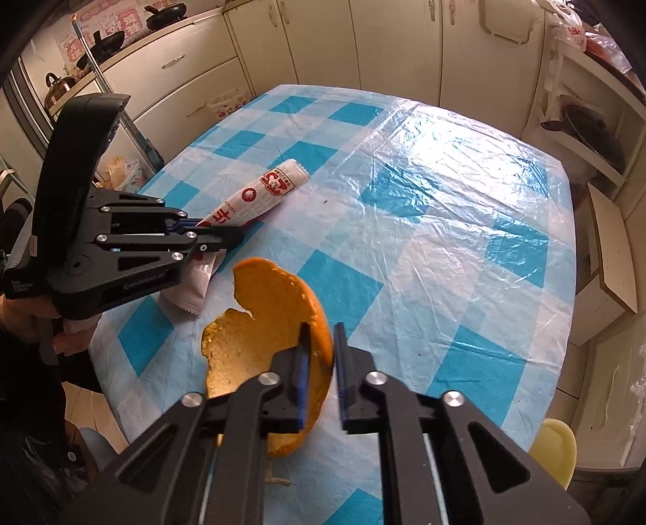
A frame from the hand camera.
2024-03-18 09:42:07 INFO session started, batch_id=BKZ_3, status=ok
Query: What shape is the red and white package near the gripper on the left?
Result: It is a long, narrow tube shape.
Query: Which one is farther, camera-wise: the spot at pixel (384, 234) or the spot at pixel (165, 450)? Tell me briefly.
Result: The spot at pixel (384, 234), by depth.
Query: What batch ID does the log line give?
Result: The log line gives the batch ID as BKZ_3.
Query: How much distance lies between the spot at pixel (165, 450) and the brittle orange peel at pixel (259, 335), point to point? Tell me briefly.
Result: Looks like 81 mm.
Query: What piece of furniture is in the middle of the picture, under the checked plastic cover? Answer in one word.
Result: Table
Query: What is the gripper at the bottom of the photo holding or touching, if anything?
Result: The orange peel is between its jaws, and it seems to be touching the left one.
